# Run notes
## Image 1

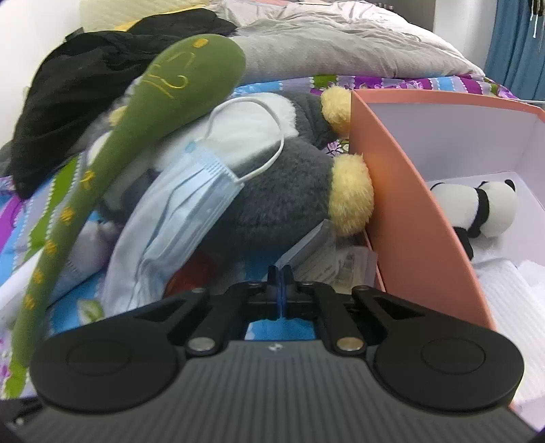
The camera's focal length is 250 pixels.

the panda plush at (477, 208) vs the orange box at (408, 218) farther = the panda plush
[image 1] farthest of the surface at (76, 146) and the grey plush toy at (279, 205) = the surface at (76, 146)
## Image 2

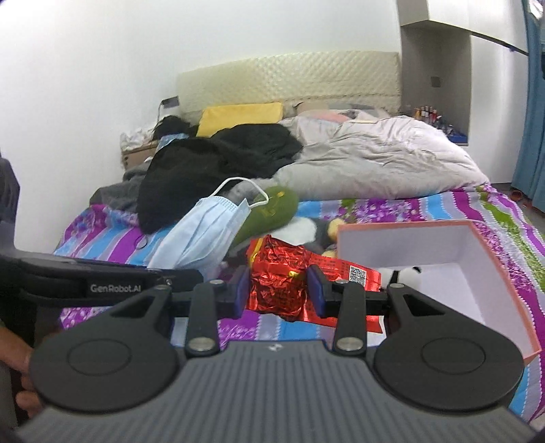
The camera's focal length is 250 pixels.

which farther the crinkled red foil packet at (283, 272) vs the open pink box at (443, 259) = the open pink box
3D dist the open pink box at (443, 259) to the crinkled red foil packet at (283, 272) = 51.3 centimetres
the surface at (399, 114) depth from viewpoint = 178.3 centimetres
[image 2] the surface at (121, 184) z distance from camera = 101.5 centimetres
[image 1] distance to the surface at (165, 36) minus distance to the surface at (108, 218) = 18.6 centimetres
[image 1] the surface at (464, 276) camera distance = 7.7 centimetres
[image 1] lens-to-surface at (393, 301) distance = 7.6 centimetres
